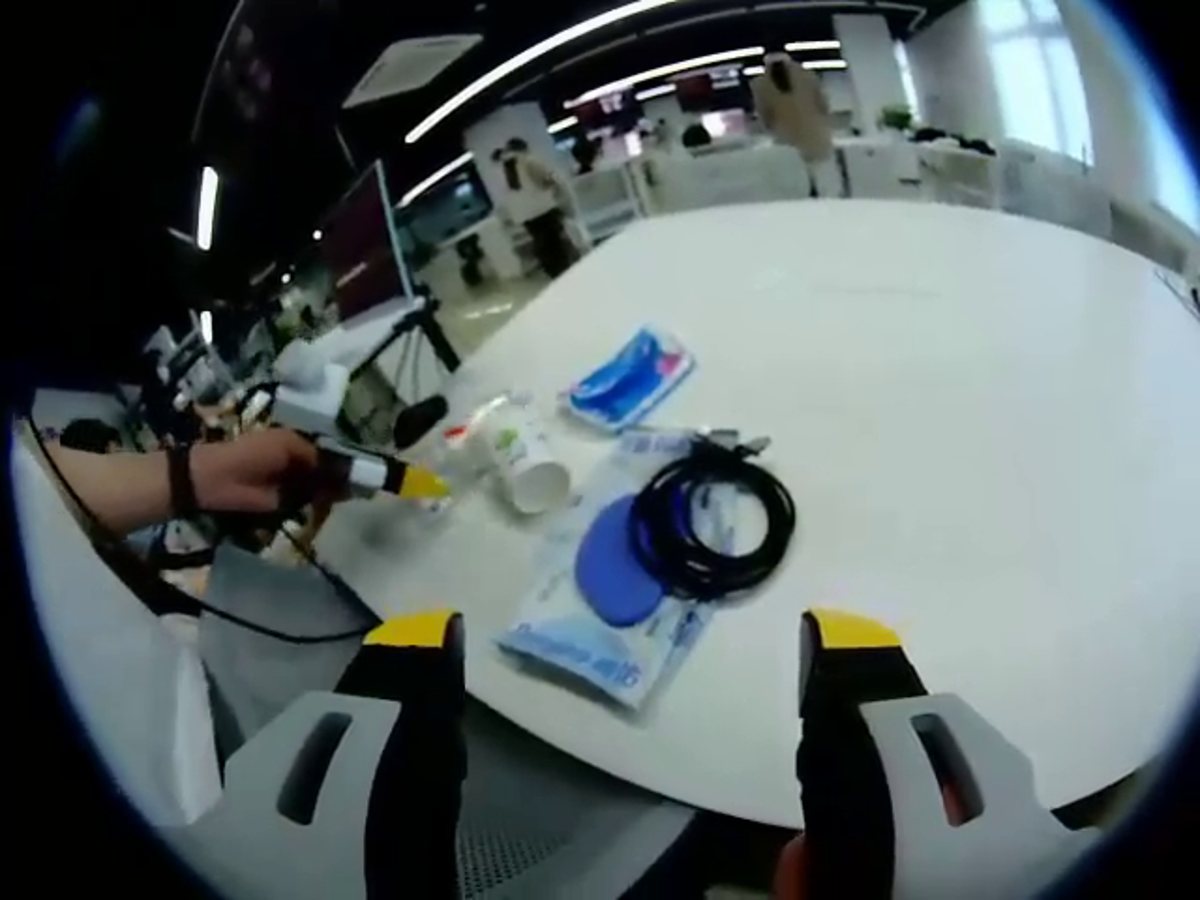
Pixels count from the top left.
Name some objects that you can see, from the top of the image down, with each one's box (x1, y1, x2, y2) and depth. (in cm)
black monitor: [570, 90, 641, 133], 266.7 cm
black monitor: [319, 163, 412, 321], 50.6 cm
blue tissue pack: [561, 326, 696, 433], 40.2 cm
white paper cup: [469, 398, 570, 514], 32.7 cm
blue white plastic package: [497, 428, 737, 711], 23.6 cm
coiled black cable: [628, 437, 797, 602], 25.4 cm
blue round disc: [574, 495, 664, 626], 25.2 cm

